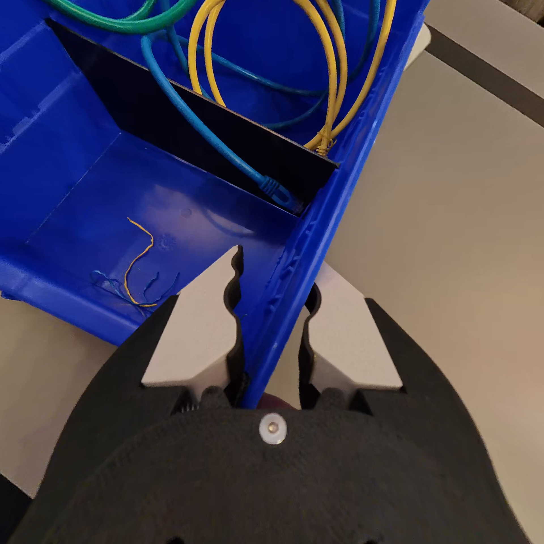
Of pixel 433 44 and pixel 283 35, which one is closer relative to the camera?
pixel 283 35

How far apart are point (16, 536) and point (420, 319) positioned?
0.794 ft

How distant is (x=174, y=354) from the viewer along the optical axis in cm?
6.9

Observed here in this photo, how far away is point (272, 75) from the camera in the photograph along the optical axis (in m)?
0.225

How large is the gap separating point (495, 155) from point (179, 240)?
0.360 metres

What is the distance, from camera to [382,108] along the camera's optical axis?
117 mm

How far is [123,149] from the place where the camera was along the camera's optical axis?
199mm

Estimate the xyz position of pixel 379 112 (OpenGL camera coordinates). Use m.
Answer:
(0.055, 0.081, -0.116)

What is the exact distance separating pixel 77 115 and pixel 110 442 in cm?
22.2

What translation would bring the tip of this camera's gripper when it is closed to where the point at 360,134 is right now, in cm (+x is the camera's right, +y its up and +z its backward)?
(4.8, 6.0, 2.9)

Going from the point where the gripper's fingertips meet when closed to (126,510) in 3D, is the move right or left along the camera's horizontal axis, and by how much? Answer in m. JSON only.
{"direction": "left", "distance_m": 0.025}

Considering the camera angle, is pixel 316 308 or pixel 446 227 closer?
pixel 316 308

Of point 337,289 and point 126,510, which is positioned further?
point 337,289

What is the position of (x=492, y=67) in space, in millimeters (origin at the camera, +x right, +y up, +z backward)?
(289, 269, -300)

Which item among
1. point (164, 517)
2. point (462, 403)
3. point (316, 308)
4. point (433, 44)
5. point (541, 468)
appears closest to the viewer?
point (164, 517)

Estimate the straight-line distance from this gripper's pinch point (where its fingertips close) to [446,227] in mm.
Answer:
196

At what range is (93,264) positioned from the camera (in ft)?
0.576

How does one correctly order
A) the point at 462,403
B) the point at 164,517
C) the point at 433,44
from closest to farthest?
the point at 164,517, the point at 462,403, the point at 433,44

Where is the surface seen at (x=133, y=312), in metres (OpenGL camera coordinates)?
(-0.098, -0.028, -0.162)

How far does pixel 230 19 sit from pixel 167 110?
12.7cm

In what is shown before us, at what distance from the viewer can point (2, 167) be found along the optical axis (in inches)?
5.70

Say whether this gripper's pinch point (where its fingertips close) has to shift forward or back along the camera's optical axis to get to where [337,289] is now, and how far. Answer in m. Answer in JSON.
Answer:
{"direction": "back", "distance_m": 0.055}

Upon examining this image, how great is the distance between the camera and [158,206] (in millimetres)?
191

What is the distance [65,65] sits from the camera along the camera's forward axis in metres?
0.151

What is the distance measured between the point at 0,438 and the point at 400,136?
0.426 m

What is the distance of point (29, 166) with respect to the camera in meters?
0.157

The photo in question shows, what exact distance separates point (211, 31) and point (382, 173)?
18.8 centimetres
